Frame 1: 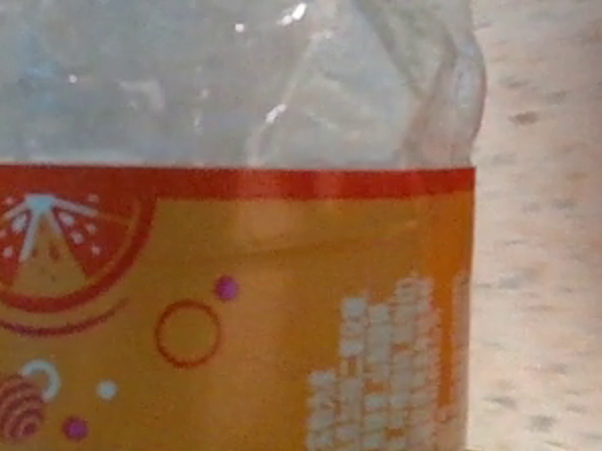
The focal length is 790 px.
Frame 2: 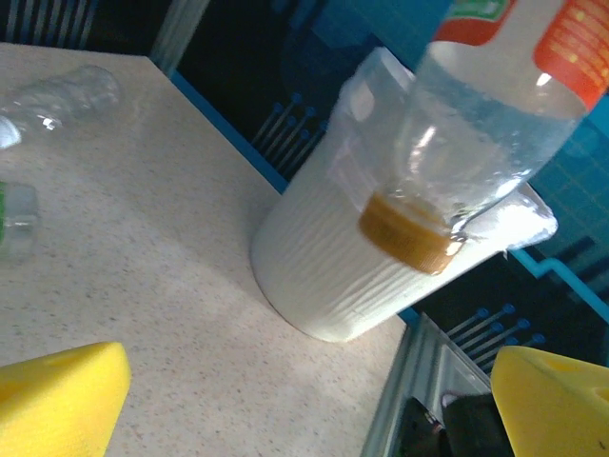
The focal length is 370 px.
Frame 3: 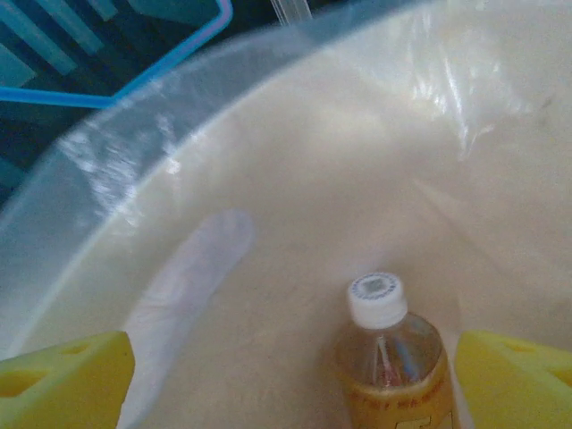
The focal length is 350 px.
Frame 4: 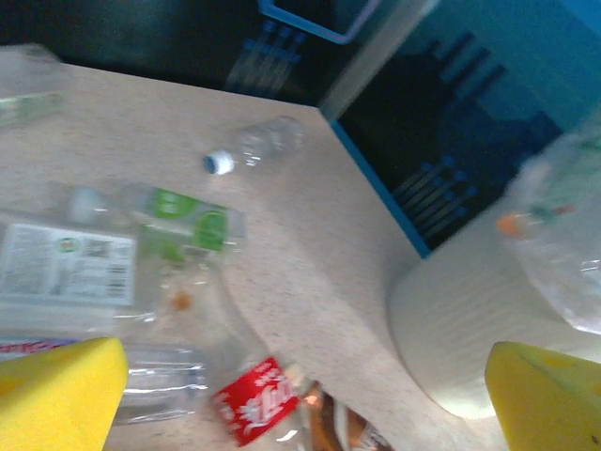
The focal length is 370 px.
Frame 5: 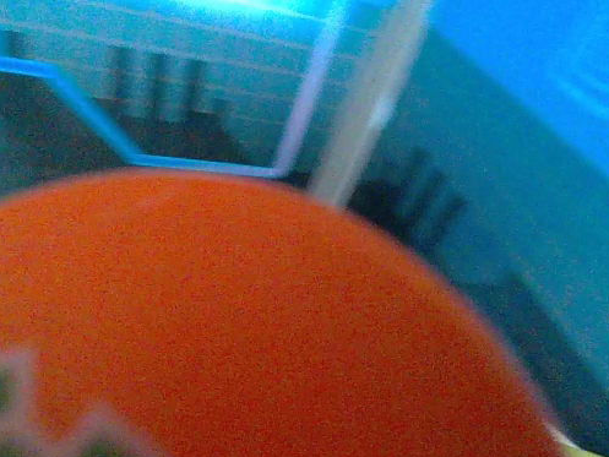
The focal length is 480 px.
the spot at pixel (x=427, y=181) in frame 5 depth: 56 centimeters
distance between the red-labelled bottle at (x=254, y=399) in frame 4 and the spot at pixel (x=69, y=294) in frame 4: 16 centimeters
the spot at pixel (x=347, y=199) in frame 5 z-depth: 72 centimeters
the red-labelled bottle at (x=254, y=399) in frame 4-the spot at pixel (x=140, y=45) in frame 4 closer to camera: the red-labelled bottle at (x=254, y=399) in frame 4
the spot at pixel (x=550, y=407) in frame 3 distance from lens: 6 centimeters
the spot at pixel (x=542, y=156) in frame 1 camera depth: 15 centimeters
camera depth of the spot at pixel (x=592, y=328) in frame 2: 59 centimeters
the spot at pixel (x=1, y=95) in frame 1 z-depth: 12 centimeters
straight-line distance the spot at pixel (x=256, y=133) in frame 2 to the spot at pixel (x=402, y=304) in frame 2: 46 centimeters
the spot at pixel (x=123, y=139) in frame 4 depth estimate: 44 centimeters
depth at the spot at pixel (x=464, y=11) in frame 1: 14 centimeters
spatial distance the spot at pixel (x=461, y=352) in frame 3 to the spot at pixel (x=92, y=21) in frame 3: 51 centimeters
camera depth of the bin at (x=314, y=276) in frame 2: 44 centimeters
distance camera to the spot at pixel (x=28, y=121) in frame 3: 45 centimeters
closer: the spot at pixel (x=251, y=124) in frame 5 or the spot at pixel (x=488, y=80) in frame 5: the spot at pixel (x=488, y=80) in frame 5
